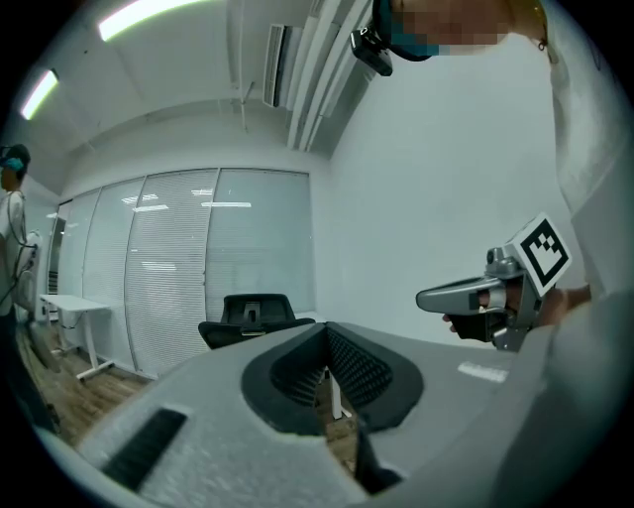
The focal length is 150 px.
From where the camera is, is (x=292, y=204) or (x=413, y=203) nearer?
(x=413, y=203)

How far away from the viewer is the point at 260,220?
60.09 inches

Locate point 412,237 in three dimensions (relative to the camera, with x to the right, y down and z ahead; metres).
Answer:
(0.505, -0.081, 0.740)

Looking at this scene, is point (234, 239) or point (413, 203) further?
point (234, 239)

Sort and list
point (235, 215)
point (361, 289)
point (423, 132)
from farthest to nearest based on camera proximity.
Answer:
point (235, 215) → point (361, 289) → point (423, 132)

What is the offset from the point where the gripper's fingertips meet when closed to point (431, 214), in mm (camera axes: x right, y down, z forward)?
(539, -239, 516)

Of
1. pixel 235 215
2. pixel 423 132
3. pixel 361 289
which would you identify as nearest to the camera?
pixel 423 132

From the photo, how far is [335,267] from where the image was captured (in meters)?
1.643

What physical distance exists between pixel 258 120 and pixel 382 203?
227.3 cm

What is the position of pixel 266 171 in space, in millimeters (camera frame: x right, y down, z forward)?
(-654, -1000, 1648)

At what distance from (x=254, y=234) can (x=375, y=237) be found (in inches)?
46.61

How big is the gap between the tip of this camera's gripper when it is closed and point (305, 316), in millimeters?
1416

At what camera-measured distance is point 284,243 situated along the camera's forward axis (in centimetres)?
156.4

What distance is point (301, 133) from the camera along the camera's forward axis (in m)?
1.645

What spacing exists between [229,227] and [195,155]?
1.191 meters

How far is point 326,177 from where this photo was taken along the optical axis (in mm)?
1852

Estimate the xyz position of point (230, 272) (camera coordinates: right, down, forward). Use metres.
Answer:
(-0.891, 0.198, 1.346)

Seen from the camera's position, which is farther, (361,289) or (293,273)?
(293,273)

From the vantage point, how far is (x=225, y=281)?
1316mm

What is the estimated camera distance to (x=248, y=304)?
58.8 centimetres

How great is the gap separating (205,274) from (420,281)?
175.5 centimetres

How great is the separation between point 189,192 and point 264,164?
3.164 feet

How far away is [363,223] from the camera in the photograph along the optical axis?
3.924 feet

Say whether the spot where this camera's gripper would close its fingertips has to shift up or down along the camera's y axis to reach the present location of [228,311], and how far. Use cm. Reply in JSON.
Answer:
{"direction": "down", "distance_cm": 20.8}

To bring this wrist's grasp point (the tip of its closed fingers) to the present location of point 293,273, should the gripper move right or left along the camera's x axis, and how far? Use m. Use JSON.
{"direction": "left", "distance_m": 0.285}

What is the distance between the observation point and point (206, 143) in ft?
4.755

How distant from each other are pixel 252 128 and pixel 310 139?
2.989 feet
